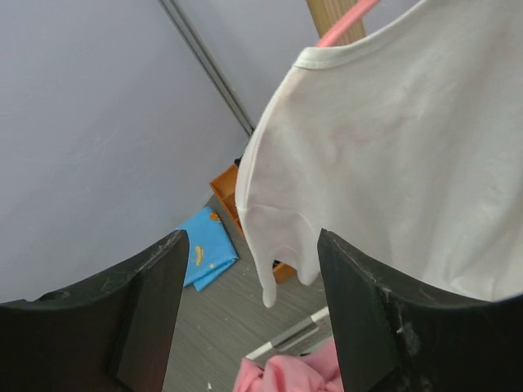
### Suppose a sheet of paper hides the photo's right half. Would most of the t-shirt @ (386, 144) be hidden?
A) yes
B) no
A)

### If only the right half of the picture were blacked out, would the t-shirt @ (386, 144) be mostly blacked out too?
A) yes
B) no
A)

